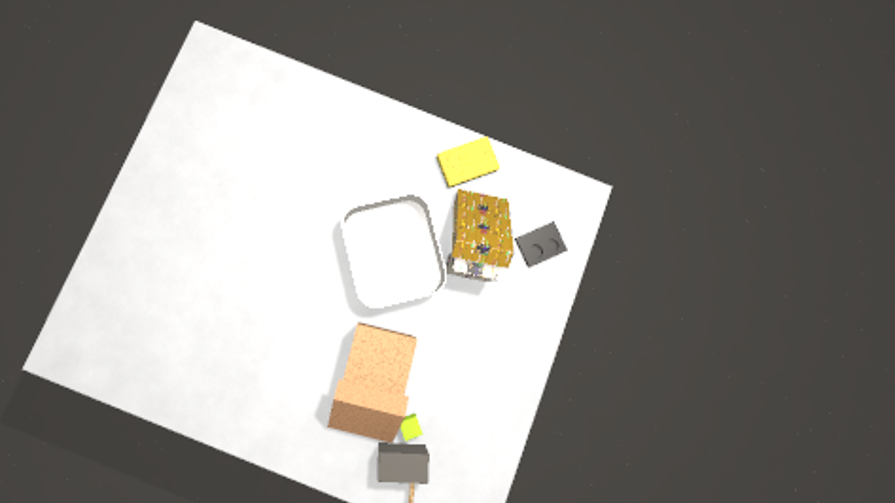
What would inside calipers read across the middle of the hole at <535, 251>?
3 centimetres
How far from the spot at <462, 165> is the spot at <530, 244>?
20 centimetres
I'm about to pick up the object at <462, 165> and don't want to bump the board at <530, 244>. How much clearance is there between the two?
13 centimetres
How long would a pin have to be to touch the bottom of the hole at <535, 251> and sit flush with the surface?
1 centimetre
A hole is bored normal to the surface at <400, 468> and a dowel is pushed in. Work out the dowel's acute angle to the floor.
90°
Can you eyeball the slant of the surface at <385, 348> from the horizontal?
0°
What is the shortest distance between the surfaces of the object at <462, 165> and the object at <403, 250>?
6 centimetres
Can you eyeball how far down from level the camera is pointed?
81°
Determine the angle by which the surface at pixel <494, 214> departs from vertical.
43°
